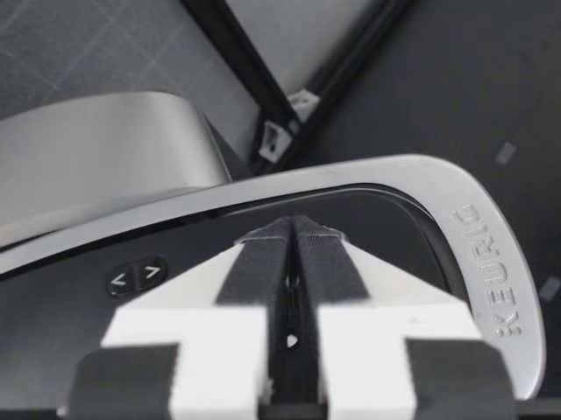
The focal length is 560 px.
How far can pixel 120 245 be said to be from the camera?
7.60 inches

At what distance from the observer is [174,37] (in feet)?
1.192

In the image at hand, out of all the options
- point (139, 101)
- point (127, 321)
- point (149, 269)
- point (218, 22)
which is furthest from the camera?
point (218, 22)

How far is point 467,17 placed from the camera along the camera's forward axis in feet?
1.641

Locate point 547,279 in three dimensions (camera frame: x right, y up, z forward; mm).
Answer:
(190, -56, 426)

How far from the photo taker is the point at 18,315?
0.194 meters

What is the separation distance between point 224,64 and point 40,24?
0.145 m

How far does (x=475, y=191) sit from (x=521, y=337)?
1.94 inches

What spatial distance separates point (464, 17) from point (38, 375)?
455 mm

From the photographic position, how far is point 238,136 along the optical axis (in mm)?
479

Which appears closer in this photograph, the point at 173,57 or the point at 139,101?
the point at 139,101

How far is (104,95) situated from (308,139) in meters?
0.292

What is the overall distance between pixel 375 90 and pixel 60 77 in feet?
0.942

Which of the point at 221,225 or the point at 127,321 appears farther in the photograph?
the point at 221,225

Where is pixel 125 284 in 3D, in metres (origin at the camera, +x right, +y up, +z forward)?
(-0.057, -0.026, 0.187)

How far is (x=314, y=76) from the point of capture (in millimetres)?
519

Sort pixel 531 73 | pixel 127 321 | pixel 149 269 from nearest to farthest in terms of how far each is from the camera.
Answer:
pixel 127 321 → pixel 149 269 → pixel 531 73

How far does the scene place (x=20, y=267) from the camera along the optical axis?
203 millimetres

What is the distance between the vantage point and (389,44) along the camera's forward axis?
0.523 metres

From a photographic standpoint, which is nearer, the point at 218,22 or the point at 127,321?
the point at 127,321

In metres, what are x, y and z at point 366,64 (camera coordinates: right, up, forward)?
(0.065, 0.134, 0.525)

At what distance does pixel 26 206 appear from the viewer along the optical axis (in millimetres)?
215

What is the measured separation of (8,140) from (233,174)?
9.5 cm
